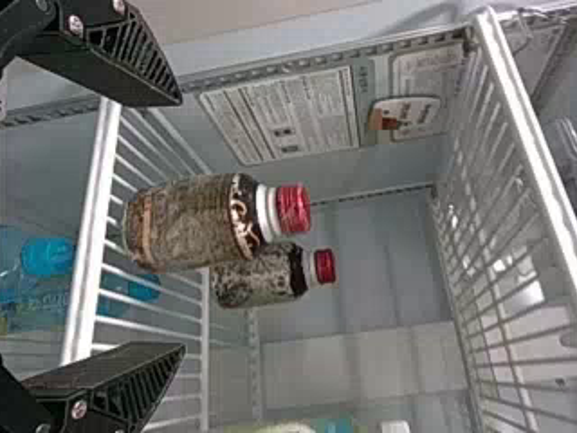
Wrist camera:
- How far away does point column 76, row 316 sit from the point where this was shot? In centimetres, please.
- Estimated at 24.1 centimeters.
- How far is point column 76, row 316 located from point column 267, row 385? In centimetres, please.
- It's about 34.2 centimeters.
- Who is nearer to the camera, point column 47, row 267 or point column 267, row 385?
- It looks like point column 47, row 267 is nearer.
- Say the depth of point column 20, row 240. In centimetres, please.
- I'd estimate 33.9 centimeters.
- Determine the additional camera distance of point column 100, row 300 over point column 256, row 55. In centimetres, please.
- Approximately 11.5 centimeters.
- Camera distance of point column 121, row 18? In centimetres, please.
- The camera is 12.7 centimeters from point column 121, row 18.
